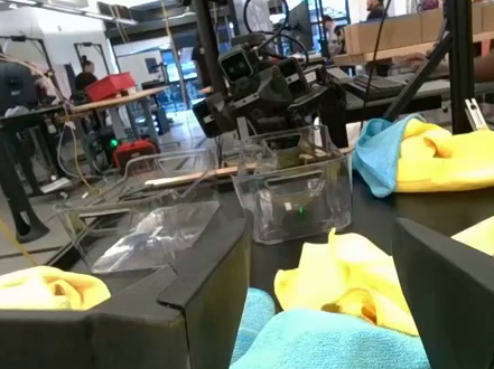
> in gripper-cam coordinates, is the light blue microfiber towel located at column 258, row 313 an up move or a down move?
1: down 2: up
1
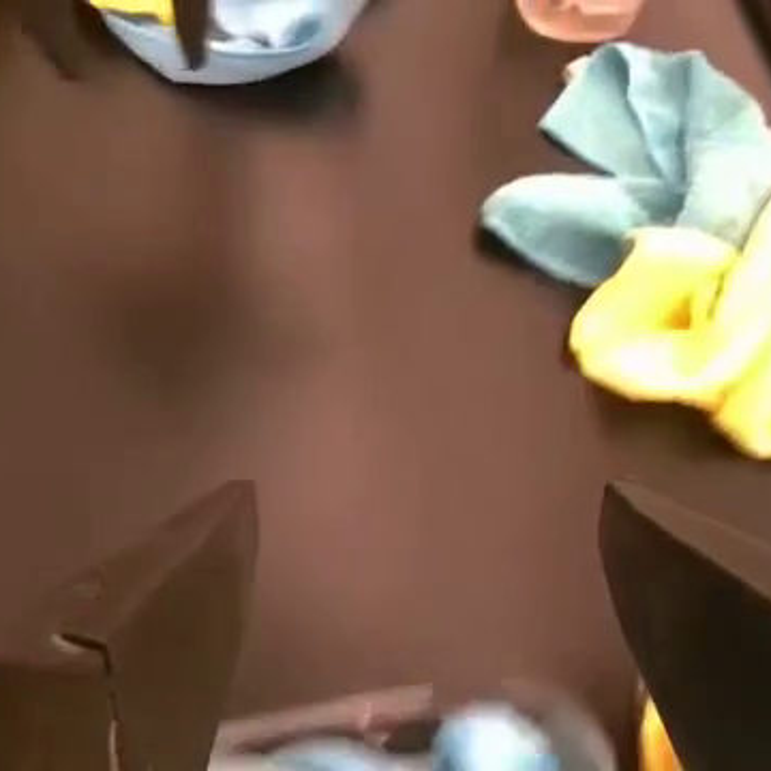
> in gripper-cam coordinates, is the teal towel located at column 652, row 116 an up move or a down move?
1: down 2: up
2
